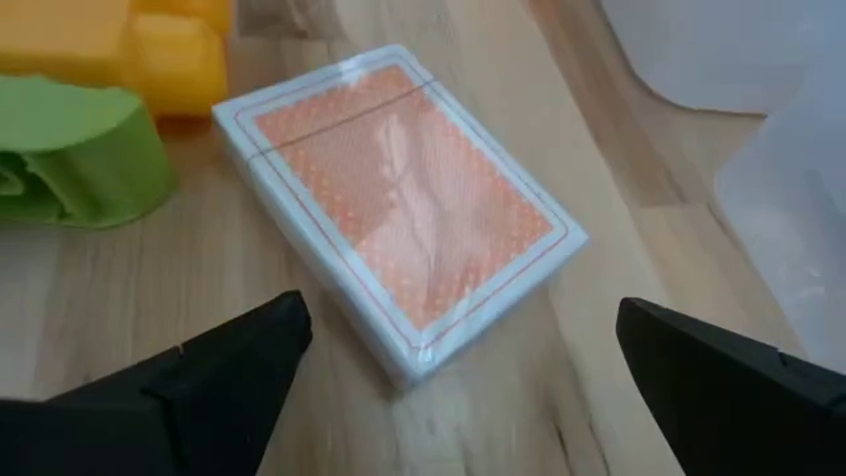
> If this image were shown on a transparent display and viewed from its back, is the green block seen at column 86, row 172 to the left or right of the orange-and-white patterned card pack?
Right.
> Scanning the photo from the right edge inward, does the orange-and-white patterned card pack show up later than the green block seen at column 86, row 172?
No.
